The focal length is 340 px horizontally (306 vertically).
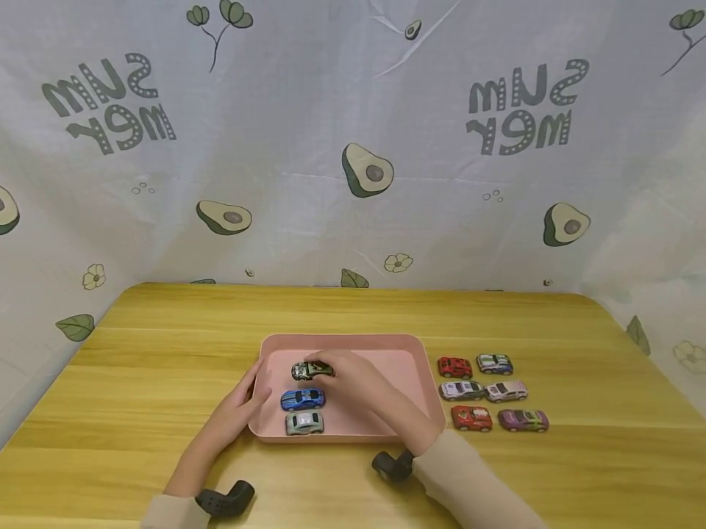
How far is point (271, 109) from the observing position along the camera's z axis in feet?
1.620

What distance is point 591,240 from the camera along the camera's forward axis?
666mm

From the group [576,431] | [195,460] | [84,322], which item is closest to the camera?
[195,460]

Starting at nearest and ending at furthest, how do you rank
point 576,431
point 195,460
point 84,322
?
1. point 195,460
2. point 576,431
3. point 84,322

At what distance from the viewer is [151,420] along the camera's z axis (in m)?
0.468

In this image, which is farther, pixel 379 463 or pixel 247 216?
pixel 247 216

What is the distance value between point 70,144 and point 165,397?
1.403 feet

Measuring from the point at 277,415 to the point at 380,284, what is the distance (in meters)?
0.359

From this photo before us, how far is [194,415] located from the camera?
48.0cm

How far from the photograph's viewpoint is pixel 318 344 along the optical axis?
0.602m

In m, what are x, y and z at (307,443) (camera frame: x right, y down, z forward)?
(-0.062, 0.268, 0.460)

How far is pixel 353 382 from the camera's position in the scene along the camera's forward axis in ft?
1.456

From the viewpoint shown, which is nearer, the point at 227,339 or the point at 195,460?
the point at 195,460

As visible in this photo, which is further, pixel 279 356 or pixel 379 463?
pixel 279 356

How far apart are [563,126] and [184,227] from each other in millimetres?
641

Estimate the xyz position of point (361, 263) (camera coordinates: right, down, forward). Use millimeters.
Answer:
(17, -1, 707)

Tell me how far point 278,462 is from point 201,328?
288mm

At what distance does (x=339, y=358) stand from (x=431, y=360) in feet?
0.630

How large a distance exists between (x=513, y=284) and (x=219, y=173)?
623 millimetres

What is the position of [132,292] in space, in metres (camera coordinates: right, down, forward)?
(-0.445, 0.063, 0.660)

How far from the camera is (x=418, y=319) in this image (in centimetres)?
65.5

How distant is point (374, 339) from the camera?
596 mm

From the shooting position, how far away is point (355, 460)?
17.62 inches
